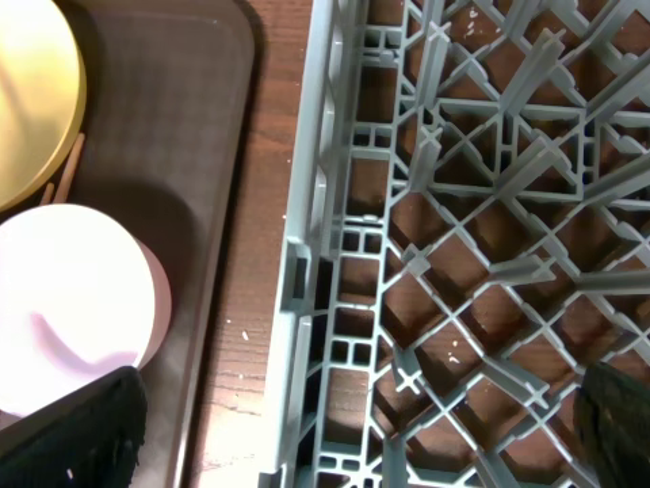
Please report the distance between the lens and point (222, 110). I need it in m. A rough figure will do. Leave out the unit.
0.31

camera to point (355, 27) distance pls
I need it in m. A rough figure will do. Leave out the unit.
0.26

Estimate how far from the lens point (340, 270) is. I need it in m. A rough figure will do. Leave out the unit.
0.27

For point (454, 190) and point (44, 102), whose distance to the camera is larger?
point (44, 102)

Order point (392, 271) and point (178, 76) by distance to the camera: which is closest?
point (392, 271)

